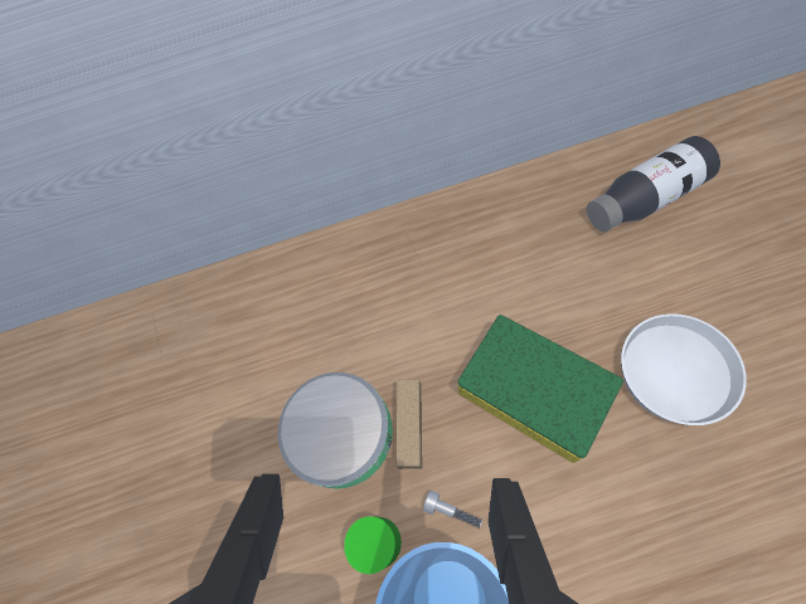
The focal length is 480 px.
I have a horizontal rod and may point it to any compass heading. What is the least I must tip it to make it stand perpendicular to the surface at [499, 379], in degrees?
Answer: 90 degrees
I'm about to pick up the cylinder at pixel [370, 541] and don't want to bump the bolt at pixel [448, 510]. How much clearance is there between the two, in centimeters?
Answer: 2.3 centimetres
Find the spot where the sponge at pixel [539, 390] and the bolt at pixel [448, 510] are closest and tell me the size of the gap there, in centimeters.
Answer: 7.0 centimetres
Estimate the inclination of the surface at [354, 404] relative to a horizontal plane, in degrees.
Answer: 0 degrees
